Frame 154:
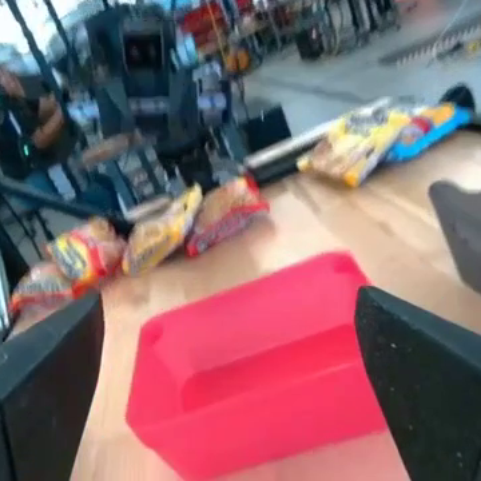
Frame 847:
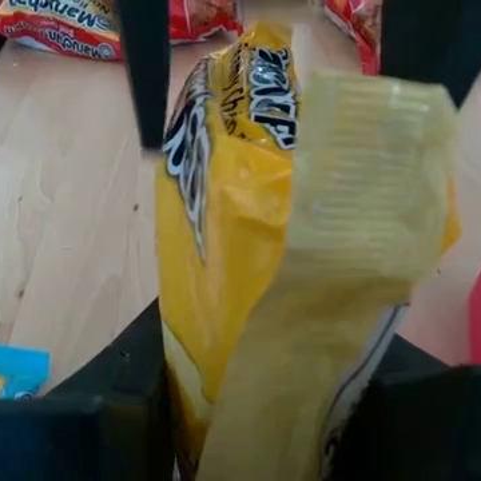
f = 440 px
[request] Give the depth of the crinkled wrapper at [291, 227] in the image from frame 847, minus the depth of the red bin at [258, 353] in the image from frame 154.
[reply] -32.9 cm
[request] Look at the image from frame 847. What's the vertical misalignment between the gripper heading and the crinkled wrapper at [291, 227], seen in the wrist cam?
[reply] 3.9 cm up
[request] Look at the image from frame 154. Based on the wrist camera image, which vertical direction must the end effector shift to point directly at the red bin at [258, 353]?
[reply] down
